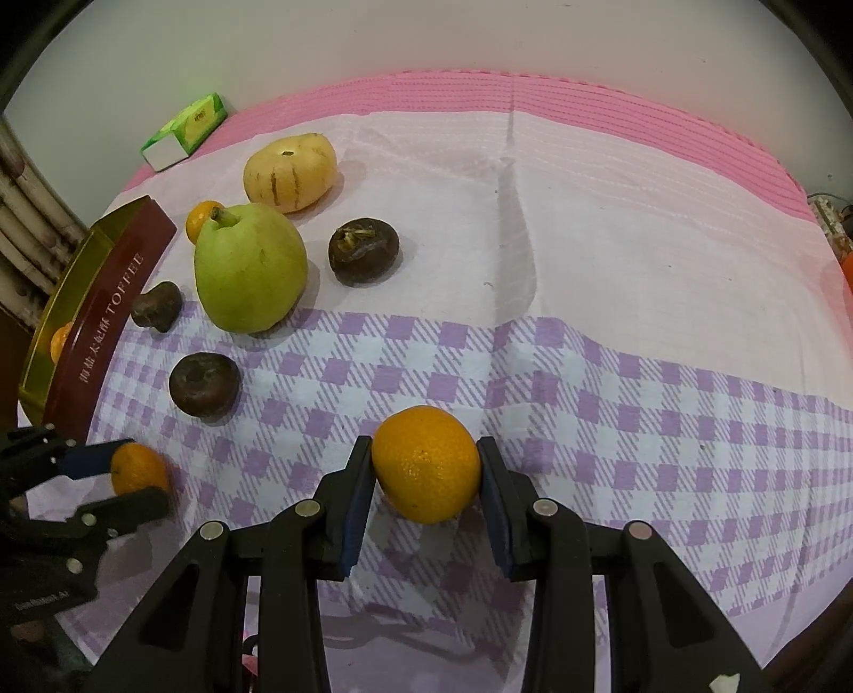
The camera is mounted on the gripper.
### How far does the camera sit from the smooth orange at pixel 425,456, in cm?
Roughly 9.8 centimeters.

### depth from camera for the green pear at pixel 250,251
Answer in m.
Roughly 0.121 meters.

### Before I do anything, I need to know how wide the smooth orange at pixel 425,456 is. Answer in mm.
Roughly 34 millimeters.

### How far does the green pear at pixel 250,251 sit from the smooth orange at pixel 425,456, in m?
Roughly 0.110 meters.

